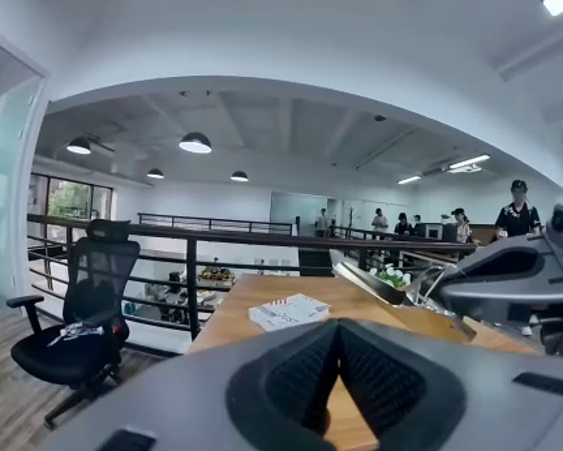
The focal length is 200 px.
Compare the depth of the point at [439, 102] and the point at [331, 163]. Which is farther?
the point at [331, 163]
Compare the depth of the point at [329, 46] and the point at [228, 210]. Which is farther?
the point at [228, 210]
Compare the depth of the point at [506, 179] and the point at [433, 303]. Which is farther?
the point at [506, 179]
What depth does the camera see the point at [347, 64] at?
4.1 feet
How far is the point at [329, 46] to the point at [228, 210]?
18.1 feet
